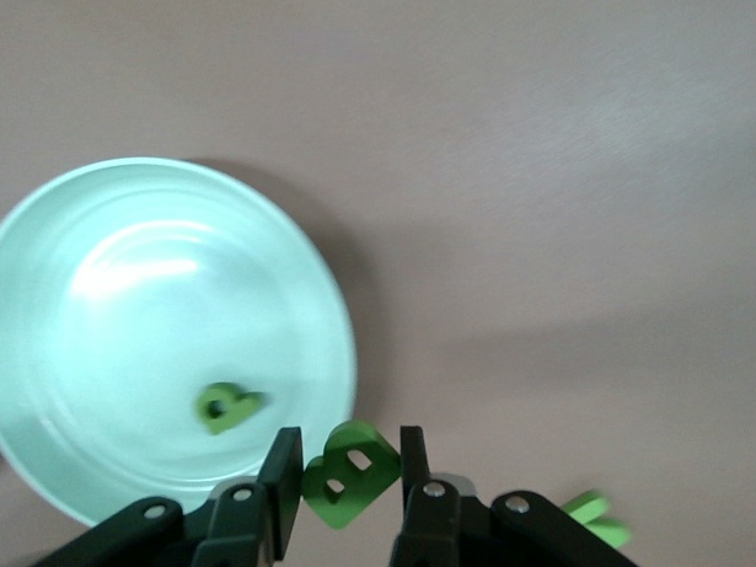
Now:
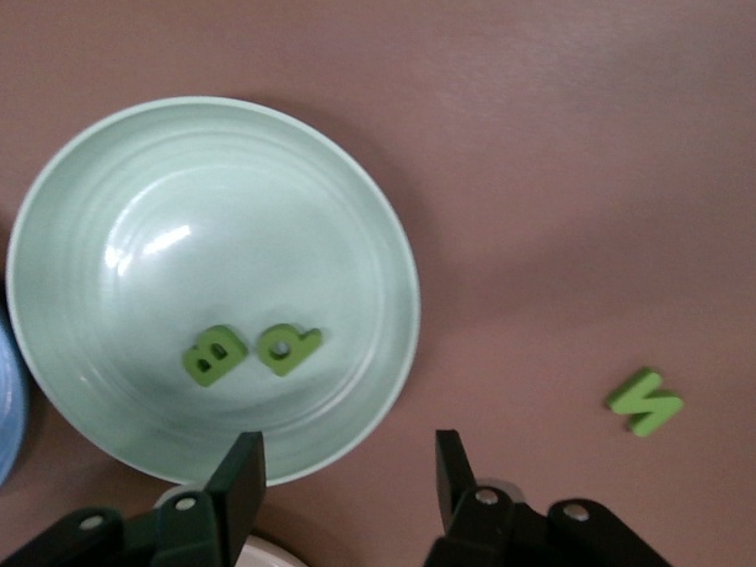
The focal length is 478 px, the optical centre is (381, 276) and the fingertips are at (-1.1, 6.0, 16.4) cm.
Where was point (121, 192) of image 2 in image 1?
[81, 243]
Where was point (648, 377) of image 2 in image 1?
[593, 502]
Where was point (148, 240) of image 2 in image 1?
[103, 290]
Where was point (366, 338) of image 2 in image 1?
[305, 409]
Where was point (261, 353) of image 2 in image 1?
[199, 408]
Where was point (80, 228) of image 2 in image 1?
[46, 269]
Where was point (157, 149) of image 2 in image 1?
[119, 206]
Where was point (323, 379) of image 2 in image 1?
[259, 443]
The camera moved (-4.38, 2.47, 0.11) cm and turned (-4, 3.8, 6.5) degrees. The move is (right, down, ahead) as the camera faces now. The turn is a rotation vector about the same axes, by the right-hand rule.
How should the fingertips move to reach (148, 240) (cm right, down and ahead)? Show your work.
Same point in image 1: (103, 290)
Lens distortion: small
Corrected for the turn = (103, 290) rotated by (4, -3.8, -6.5) degrees = (61, 291)
Disparity in x = 61 − 148 = -87 px
Pixels from centre = 61 − 381 = -320 px
Depth = (focal length × move right − pixels from centre × move ahead) ÷ disparity = (478 × (-4.38) − (-320) × 0.11) ÷ (-87) = (-2093.64 − (-35.2)) ÷ (-87) = -2058.44 ÷ (-87) = 23.7 cm
Right of the camera = (x − centre x) × depth ÷ focal length = (148 − 381) × 23.7 ÷ 478 = -11.6 cm
Down from the camera = (y − centre y) × depth ÷ focal length = (240 − 276) × 23.7 ÷ 478 = -1.8 cm
From the fingertips = (right, down, depth) − fingertips = (-11.6, -1.8, 23.7) − (-1.1, 6.0, 16.4) = (-10.5, -7.8, 7.3) cm
If I closed now, would that point be between the fingertips? no
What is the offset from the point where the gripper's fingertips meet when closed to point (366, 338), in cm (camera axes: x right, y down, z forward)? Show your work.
Same point in image 1: (305, 409)
Lens distortion: small
Corrected for the turn = (305, 409) rotated by (4, -3.8, -6.5) degrees = (287, 384)
Disparity in x = 287 − 366 = -79 px
Pixels from centre = 287 − 381 = -94 px
Depth = (focal length × move right − pixels from centre × move ahead) ÷ disparity = (478 × (-4.38) − (-94) × 0.11) ÷ (-79) = (-2093.64 − (-10.34)) ÷ (-79) = -2083.3 ÷ (-79) = 26.4 cm
Right of the camera = (x − centre x) × depth ÷ focal length = (366 − 381) × 26.4 ÷ 478 = -0.8 cm
Down from the camera = (y − centre y) × depth ÷ focal length = (338 − 276) × 26.4 ÷ 478 = 3.4 cm
From the fingertips = (right, down, depth) − fingertips = (-0.8, 3.4, 26.4) − (-1.1, 6.0, 16.4) = (0.3, -2.6, 10.0) cm
If I closed now, would that point be between the fingertips? no
